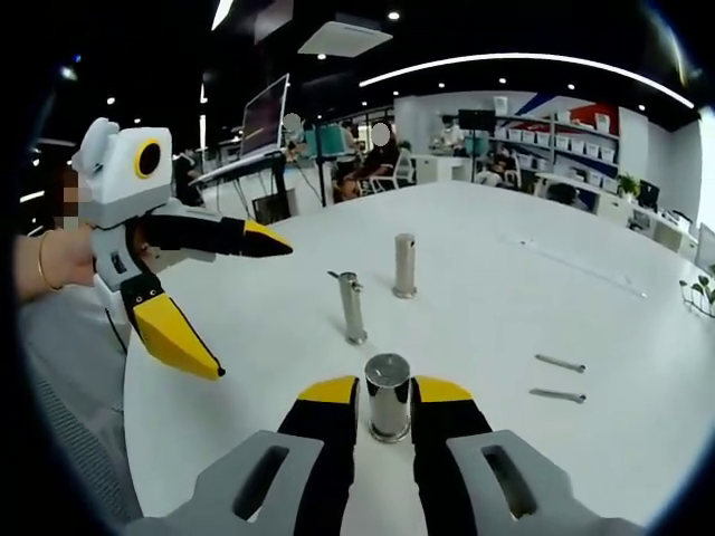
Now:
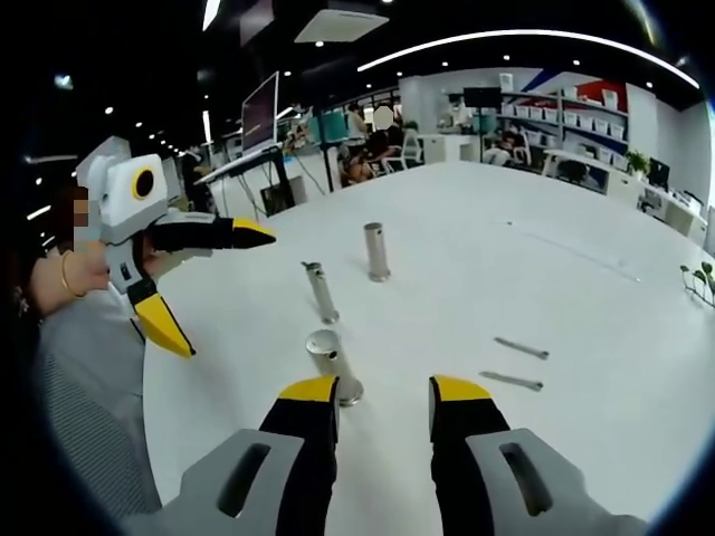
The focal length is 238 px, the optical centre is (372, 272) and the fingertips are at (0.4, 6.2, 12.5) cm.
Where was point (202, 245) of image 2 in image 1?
[204, 247]
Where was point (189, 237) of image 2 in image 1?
[190, 235]
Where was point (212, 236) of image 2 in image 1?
[218, 238]
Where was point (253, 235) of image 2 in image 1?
[265, 241]
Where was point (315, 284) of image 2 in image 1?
[347, 298]
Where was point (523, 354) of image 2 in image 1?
[562, 369]
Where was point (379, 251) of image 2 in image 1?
[408, 265]
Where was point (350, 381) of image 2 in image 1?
[399, 418]
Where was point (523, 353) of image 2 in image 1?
[561, 368]
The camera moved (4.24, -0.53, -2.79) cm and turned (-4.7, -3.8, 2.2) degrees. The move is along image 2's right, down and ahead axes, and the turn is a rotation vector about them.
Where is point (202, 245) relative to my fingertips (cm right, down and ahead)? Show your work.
In image 1: (204, 247)
Lens distortion: too large to triangulate
Depth: about 18.7 cm
Right of the camera: about -16.6 cm
Down from the camera: about -2.6 cm
Offset = (right, down, depth) - fingertips = (-16.6, -2.6, 18.7) - (0.4, 6.2, 12.5) = (-17.0, -8.8, 6.2) cm
Would closing now pinch that exact spot? no
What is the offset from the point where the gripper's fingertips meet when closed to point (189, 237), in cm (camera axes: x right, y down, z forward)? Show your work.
In image 1: (190, 235)
Lens distortion: too large to triangulate
Depth: about 17.6 cm
Right of the camera: about -17.7 cm
Down from the camera: about -3.4 cm
Offset = (right, down, depth) - fingertips = (-17.7, -3.4, 17.6) - (0.4, 6.2, 12.5) = (-18.1, -9.6, 5.1) cm
Would closing now pinch that exact spot? no
